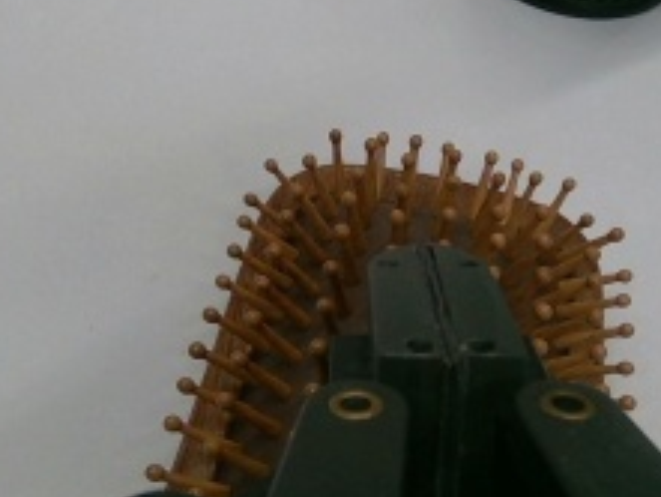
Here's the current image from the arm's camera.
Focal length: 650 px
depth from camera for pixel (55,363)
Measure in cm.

15.0 centimetres

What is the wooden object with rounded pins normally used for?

Brushing hair

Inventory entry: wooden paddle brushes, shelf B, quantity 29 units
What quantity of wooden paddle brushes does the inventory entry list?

The entry lists 29 units.

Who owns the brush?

Can't tell from the photo

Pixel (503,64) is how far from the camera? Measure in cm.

20.9 centimetres

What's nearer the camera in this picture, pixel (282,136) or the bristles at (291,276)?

the bristles at (291,276)

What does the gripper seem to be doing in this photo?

It seems to be reaching for or picking up the hairbrush.

